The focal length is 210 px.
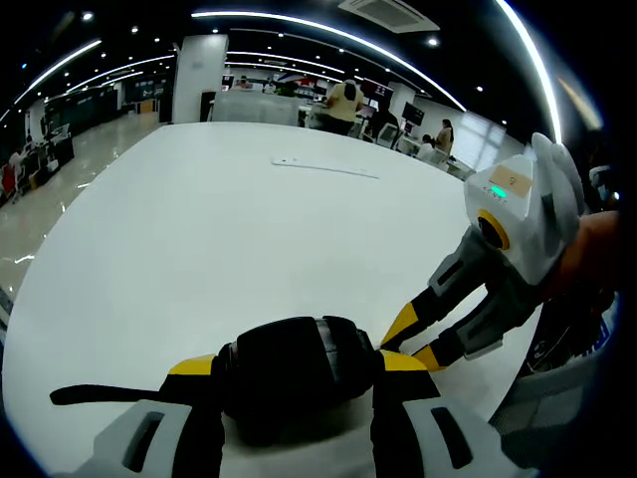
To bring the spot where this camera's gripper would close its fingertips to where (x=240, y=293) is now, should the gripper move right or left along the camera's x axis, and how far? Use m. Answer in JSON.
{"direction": "left", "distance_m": 0.068}

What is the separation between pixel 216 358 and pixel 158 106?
239.91 inches

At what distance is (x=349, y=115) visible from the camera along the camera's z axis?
99.90 inches

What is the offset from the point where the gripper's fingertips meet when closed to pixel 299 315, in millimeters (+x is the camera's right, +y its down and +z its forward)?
(-13, -2, 71)

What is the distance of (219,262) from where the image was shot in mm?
209

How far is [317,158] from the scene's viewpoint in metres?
0.555

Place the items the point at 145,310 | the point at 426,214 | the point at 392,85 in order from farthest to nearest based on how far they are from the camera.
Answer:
the point at 392,85 > the point at 426,214 > the point at 145,310

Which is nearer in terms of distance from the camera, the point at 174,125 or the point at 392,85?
the point at 174,125

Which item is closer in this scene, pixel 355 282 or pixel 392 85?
pixel 355 282

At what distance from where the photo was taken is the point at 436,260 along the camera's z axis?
12.39 inches

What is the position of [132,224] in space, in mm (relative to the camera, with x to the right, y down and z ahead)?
(-239, -38, 212)

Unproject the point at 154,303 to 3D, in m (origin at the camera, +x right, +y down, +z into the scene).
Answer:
(-0.142, 0.046, 0.153)

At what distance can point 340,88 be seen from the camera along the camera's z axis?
224.0 centimetres

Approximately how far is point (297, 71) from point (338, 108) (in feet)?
13.886

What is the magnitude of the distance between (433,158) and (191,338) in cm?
430.4

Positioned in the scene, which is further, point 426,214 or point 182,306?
point 426,214

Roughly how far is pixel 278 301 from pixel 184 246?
0.413ft

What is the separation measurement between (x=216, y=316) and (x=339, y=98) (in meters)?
3.128

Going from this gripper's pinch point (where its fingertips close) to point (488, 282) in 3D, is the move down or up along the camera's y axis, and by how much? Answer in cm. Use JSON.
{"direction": "up", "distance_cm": 3.5}

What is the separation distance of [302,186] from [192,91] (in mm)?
5551

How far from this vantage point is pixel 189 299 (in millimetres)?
168

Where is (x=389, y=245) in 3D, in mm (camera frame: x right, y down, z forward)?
(123, -11, 308)

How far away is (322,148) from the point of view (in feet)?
2.186

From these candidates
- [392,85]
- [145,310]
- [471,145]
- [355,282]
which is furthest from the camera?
[392,85]

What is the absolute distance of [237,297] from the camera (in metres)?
0.185

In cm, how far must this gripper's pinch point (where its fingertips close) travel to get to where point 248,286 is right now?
10.6

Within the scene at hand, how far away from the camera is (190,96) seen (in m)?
3.428
